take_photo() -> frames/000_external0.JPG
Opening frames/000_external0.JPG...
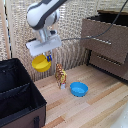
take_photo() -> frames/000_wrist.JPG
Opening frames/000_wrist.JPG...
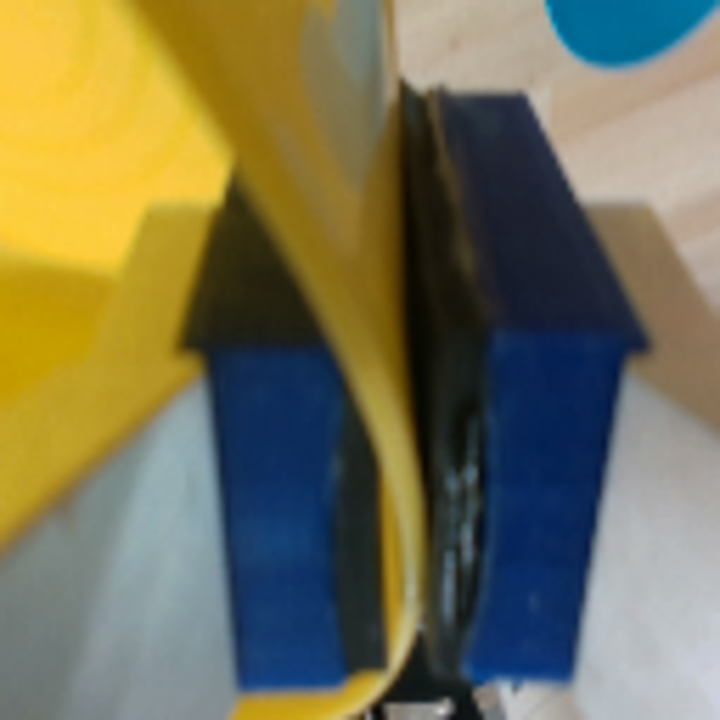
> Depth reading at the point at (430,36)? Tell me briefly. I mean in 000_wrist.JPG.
34.5 centimeters, roughly.
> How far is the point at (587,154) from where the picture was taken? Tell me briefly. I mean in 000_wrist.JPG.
Estimated at 41.5 centimeters.
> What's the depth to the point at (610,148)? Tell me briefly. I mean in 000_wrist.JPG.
The depth is 41.7 centimeters.
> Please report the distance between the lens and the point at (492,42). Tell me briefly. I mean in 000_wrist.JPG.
Close to 35.6 centimeters.
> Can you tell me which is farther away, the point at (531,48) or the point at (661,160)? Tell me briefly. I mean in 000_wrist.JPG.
The point at (661,160) lies farther out.
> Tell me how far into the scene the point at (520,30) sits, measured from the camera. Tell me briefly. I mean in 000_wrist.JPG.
Around 35.6 centimeters.
